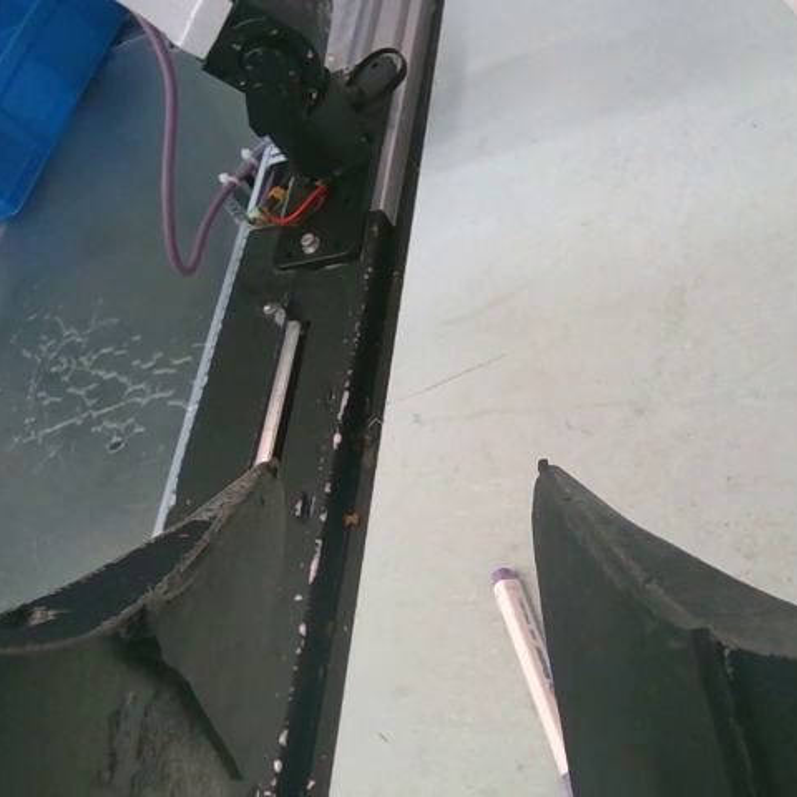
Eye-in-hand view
Along where the gripper points, the separation between its tips and the purple marker seen at (528, 640) is 3.9 cm.
The lateral move that lines the hand up with the purple marker seen at (528, 640) is 5.4 cm to the right.
